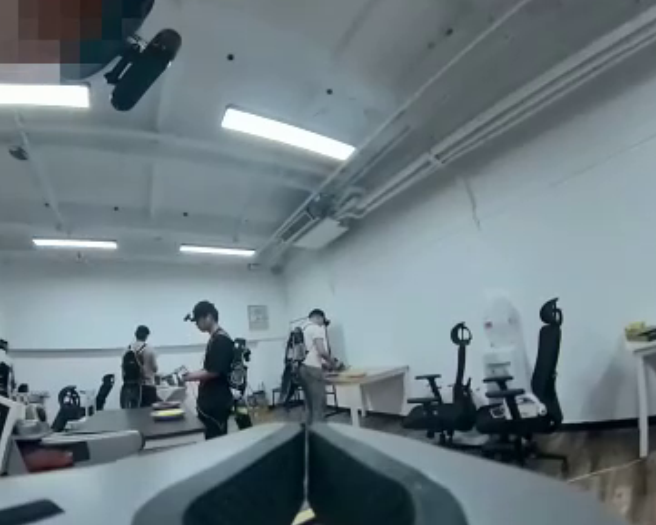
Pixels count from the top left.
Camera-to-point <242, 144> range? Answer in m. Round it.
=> roughly 3.0m
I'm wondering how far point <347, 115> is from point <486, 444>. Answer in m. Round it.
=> roughly 3.5m
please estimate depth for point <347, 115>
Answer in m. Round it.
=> roughly 3.0m
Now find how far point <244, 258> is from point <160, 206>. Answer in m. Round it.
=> roughly 2.0m
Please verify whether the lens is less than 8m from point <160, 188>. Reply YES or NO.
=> YES
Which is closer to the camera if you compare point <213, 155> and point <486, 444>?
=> point <486, 444>
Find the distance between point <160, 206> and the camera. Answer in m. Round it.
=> roughly 3.6m
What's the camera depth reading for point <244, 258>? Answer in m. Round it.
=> roughly 5.3m
